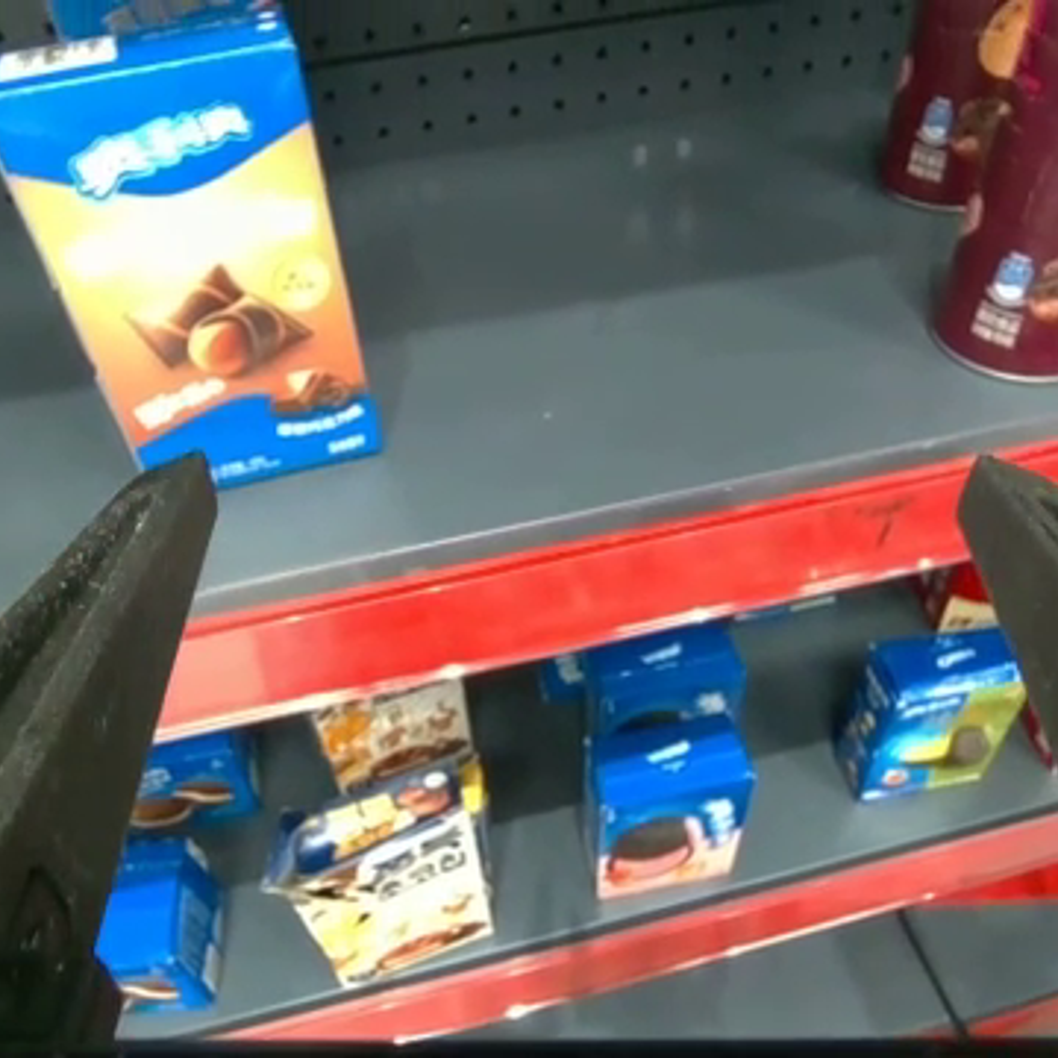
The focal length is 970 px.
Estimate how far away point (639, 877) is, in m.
0.648
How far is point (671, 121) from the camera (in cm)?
54.4
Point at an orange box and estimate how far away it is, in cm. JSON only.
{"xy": [148, 133], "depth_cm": 26.2}
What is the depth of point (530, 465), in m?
0.359
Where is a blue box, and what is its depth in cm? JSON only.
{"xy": [938, 703], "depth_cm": 63.0}
